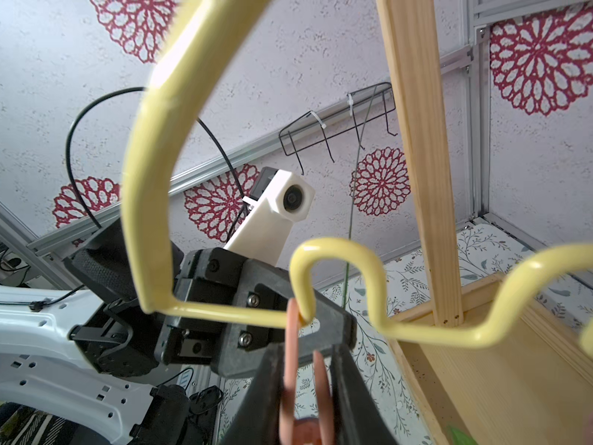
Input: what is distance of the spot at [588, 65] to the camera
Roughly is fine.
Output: It's about 334 millimeters away.
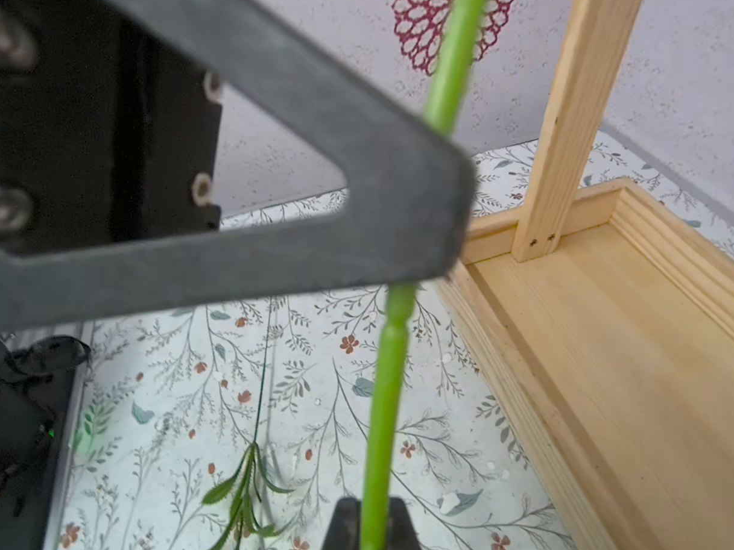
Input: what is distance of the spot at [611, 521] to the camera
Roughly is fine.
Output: It's about 240 millimeters away.
